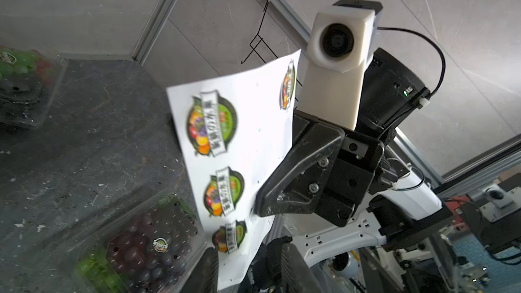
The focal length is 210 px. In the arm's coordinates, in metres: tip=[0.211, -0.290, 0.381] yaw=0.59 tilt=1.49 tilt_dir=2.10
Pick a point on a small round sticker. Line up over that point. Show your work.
Small round sticker: pixel (161, 246)
Spot straight below the gripper: below the image
Gap right in the image: about 0.032 m
Gap up in the image: about 0.152 m
Image right, in the arm's axes = (cos(yaw), sin(yaw)) = (cos(0.59), sin(0.59)) = (0.831, 0.556)
Image up, in the arm's axes = (-sin(yaw), cos(yaw)) = (-0.556, 0.831)
Move = gap right * image right + gap up * image up = 0.032 * (0.831, 0.556) + 0.152 * (-0.556, 0.831) = (-0.058, 0.144) m
Target = tip + move = (0.211, -0.290) + (-0.058, 0.144) = (0.153, -0.146) m
Distance to move = sqrt((-0.058)^2 + 0.144^2) = 0.155 m
Lined up already (within 0.02 m)? 0.155 >= 0.02, so no
